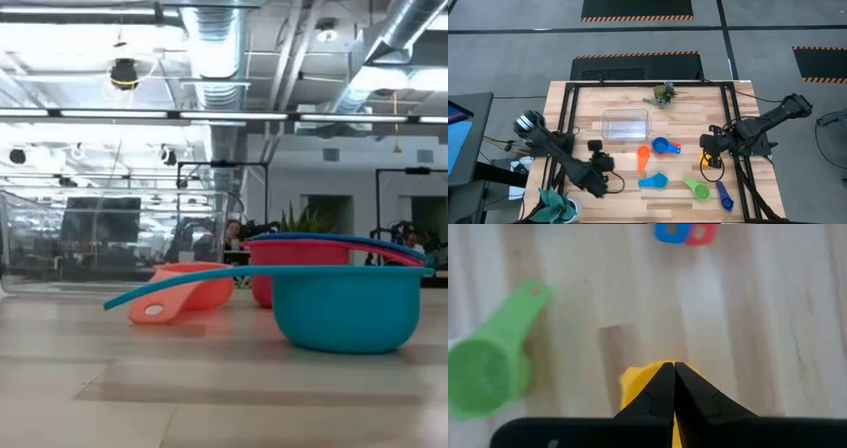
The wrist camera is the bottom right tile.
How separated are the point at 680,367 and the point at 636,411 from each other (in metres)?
0.041

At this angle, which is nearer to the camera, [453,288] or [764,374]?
[764,374]

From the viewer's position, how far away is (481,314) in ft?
0.796

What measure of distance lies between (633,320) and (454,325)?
19.2 centimetres

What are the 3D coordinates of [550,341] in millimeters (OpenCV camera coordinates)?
(-100, 5, 237)

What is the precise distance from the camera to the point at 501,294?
24.2 cm

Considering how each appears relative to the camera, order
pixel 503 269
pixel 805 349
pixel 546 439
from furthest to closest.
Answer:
1. pixel 503 269
2. pixel 805 349
3. pixel 546 439

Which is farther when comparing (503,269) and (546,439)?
(503,269)

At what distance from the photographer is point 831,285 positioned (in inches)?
8.68

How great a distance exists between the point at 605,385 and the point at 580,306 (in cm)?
8.5

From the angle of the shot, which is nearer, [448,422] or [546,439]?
[546,439]

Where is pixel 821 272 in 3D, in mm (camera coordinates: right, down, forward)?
(175, -64, 221)

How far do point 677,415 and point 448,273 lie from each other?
29.1 centimetres

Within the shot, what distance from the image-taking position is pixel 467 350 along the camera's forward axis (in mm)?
212

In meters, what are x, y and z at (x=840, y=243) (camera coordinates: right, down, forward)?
(0.193, -0.093, 0.221)

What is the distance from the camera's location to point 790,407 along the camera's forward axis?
22.0 cm

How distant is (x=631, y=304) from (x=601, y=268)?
0.050m

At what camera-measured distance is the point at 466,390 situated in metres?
0.214

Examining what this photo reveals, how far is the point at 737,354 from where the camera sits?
0.225 meters

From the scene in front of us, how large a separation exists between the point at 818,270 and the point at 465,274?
0.367m

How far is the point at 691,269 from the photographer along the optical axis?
0.754 ft

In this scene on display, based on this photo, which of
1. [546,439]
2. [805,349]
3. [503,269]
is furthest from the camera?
[503,269]

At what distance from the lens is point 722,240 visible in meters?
0.229
